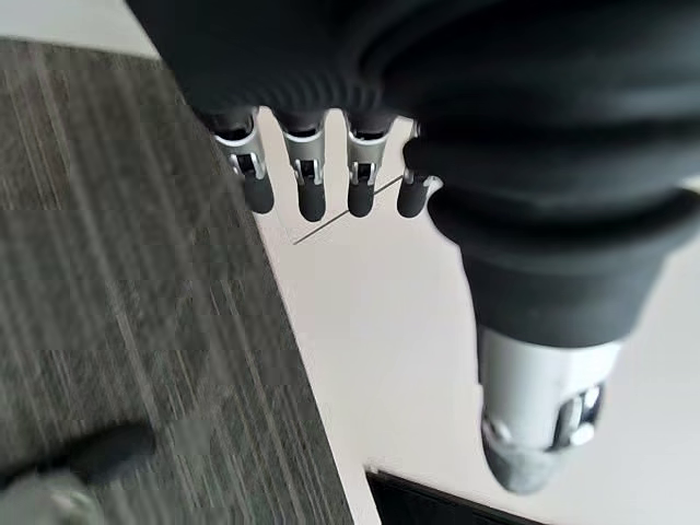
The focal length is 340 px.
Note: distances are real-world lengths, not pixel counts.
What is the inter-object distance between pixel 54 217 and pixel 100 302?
5.23 inches

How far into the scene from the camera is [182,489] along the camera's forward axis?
493mm

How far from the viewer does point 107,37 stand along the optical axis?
0.55m

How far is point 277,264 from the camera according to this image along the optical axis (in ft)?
2.12

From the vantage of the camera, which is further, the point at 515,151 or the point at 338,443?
the point at 338,443

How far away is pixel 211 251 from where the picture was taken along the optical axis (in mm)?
588

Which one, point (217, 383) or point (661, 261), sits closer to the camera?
point (661, 261)

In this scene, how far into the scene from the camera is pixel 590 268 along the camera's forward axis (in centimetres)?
4.6

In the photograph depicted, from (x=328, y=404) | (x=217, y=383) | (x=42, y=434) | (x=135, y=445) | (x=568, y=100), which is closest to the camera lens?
(x=568, y=100)

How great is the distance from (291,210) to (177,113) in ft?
0.91

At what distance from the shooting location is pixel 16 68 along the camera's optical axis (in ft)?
1.58

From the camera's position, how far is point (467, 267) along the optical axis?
0.06 m

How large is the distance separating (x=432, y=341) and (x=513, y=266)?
0.36m

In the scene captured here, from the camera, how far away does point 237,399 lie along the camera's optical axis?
1.838 feet

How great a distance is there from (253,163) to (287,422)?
1.812 ft

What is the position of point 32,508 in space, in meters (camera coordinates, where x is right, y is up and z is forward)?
(-0.381, -0.264, 0.393)

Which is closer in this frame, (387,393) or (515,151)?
(515,151)

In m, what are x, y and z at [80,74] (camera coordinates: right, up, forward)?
(-0.431, 0.324, 0.528)

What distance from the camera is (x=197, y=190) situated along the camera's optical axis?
1.956ft

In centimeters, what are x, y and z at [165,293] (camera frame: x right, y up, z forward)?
(-29.9, -1.7, 53.3)

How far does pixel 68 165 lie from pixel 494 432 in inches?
25.64

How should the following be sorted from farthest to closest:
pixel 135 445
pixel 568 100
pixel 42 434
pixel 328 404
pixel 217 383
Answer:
pixel 328 404 > pixel 217 383 > pixel 135 445 > pixel 42 434 > pixel 568 100

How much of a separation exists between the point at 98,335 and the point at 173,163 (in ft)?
0.98
